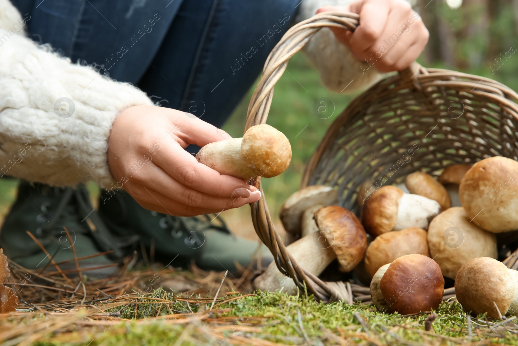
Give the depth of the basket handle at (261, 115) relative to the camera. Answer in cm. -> Approx. 43.1 centimetres
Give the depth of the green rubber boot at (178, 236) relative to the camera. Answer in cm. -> Approx. 72.9 centimetres
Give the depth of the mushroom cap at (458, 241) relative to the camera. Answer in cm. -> Approx. 49.7 centimetres
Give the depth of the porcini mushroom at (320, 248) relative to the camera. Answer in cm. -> Approx. 53.0 centimetres
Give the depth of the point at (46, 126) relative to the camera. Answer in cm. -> Approx. 46.7 centimetres
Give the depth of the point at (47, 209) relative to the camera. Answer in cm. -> Approx. 70.1 centimetres
